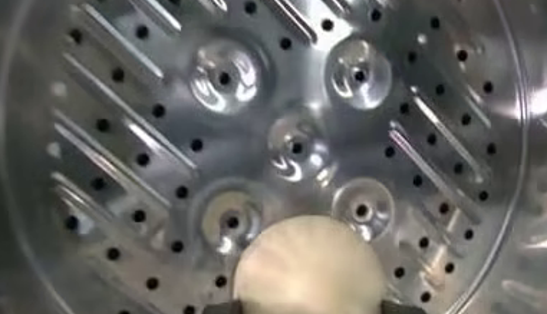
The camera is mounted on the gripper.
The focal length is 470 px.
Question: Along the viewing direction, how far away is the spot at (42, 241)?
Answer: 0.214m

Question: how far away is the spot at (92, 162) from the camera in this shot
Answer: 0.224m

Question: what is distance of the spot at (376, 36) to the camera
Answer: 0.253m

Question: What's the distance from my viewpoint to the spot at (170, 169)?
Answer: 0.234m

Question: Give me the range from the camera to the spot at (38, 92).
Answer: 0.214m

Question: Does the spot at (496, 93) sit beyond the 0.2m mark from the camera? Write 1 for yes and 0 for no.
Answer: 1

